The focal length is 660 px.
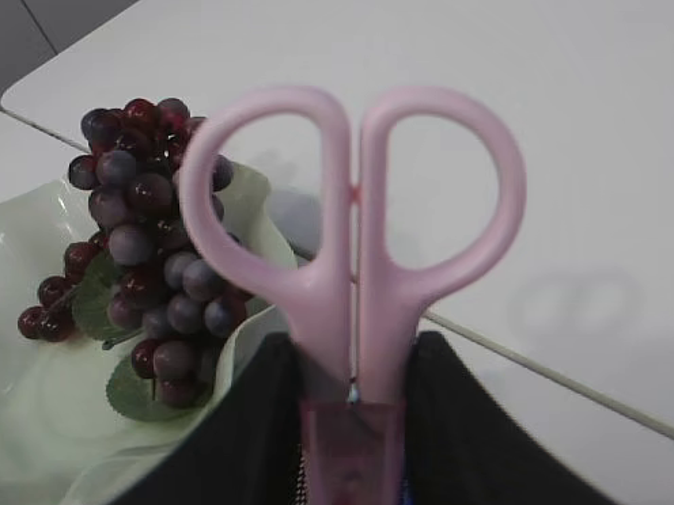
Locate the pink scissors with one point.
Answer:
(353,224)

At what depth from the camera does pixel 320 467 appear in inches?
4.65

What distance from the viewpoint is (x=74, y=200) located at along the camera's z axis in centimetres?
39.9

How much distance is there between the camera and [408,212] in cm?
38.3

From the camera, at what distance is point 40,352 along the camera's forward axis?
385 mm

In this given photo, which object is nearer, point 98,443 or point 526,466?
point 526,466

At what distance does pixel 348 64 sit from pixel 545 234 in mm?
237

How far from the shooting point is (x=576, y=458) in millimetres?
266

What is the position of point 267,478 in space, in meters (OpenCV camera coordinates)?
(-0.008, 0.027, 0.082)

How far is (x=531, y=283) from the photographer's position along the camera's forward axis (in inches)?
12.84

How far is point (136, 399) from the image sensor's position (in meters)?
0.338

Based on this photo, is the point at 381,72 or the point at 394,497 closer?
the point at 394,497

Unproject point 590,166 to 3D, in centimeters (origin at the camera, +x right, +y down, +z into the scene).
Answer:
(14.2, -4.8, 36.8)

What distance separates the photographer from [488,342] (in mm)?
311

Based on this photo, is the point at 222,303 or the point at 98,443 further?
the point at 98,443

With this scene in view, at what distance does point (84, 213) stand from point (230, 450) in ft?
1.142

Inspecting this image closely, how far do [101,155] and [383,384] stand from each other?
266 mm
